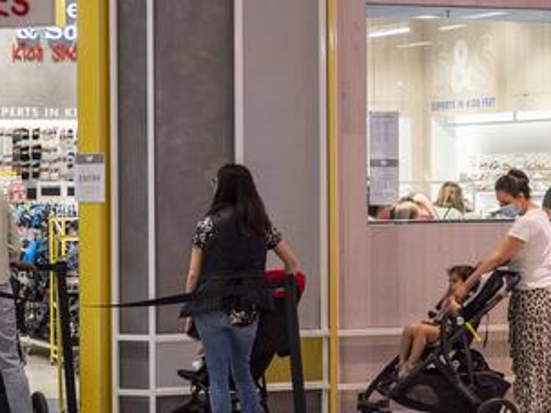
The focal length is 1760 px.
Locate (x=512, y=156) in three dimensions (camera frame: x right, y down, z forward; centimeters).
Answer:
(161, -34, 1195)

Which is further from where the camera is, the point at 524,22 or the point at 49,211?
the point at 49,211

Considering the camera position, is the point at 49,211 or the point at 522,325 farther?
the point at 49,211

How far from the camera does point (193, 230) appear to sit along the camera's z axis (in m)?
10.8

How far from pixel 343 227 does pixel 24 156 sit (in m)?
6.26

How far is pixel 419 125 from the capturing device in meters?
11.6

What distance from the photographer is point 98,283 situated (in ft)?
35.3

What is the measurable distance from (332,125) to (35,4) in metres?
2.01

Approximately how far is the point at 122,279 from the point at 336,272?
1319 millimetres

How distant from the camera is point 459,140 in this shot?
11754 mm

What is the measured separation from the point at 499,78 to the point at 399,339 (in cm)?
205

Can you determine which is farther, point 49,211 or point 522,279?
point 49,211

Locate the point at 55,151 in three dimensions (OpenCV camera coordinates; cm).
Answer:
(-206, -52, 1648)

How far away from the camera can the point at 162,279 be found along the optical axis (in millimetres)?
10735

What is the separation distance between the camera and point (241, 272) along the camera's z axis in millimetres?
9254

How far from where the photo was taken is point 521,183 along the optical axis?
33.7 feet

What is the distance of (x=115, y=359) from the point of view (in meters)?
10.8

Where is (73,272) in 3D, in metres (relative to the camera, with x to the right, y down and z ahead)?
(-1.71, 0.56, 14.92)

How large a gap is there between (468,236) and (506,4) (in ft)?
5.06

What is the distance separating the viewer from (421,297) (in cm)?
1115

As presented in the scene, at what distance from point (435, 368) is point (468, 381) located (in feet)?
0.82
